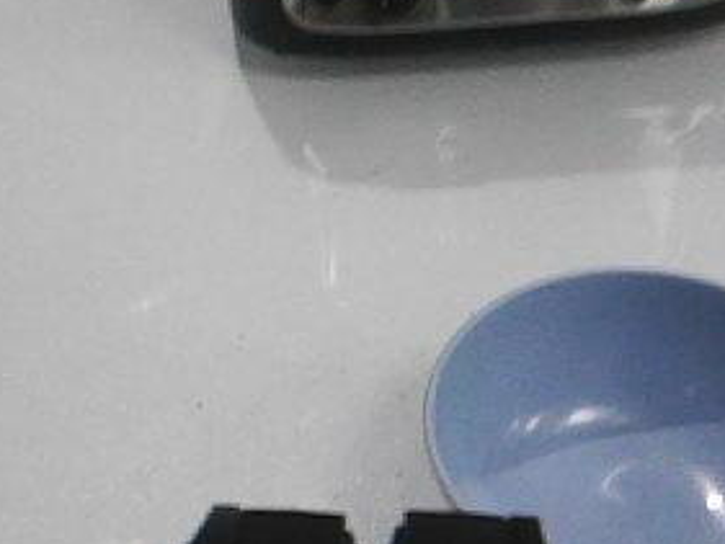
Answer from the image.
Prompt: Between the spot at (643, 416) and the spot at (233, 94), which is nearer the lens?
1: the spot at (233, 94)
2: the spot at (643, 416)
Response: 2

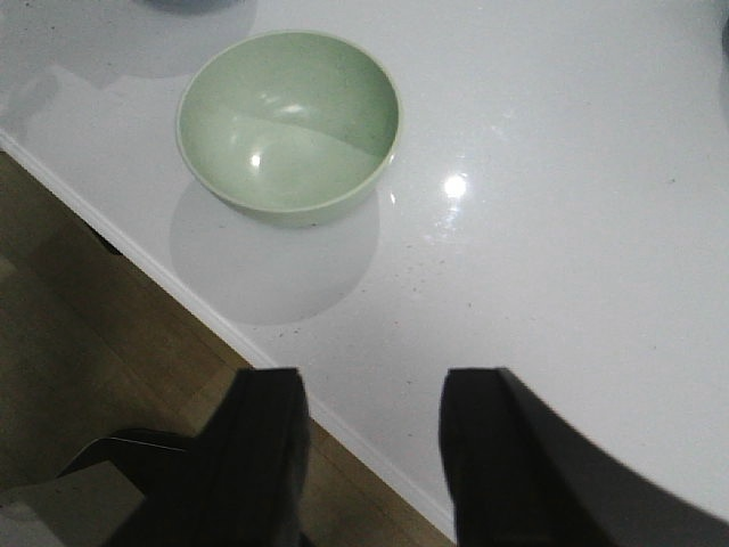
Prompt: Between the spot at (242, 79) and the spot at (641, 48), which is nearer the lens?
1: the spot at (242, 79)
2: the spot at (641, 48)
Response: 1

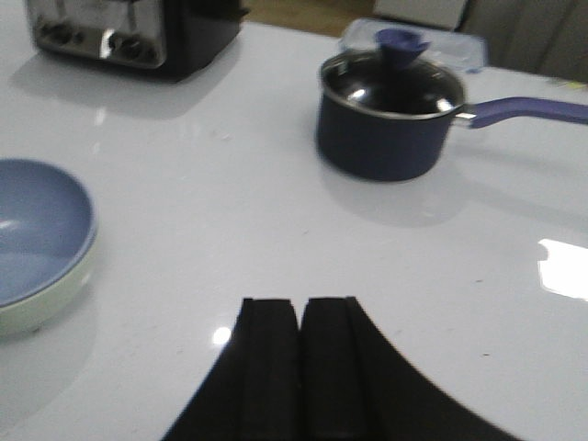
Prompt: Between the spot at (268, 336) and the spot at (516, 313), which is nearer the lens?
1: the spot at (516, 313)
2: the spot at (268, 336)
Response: 2

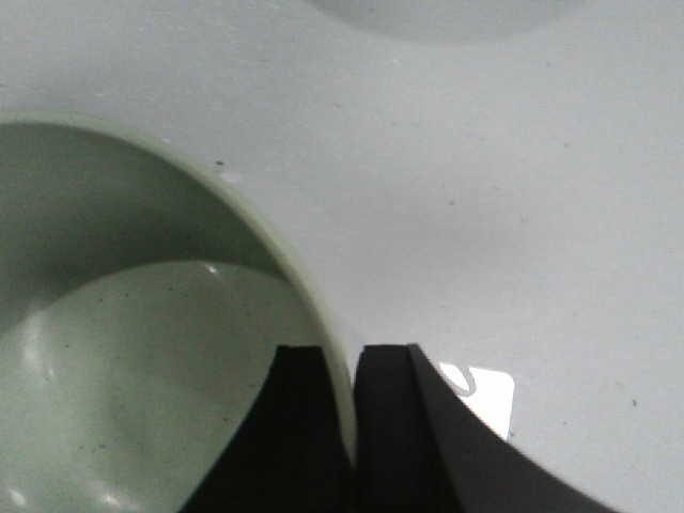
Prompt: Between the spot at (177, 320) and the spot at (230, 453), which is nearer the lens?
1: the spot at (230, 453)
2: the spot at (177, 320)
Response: 1

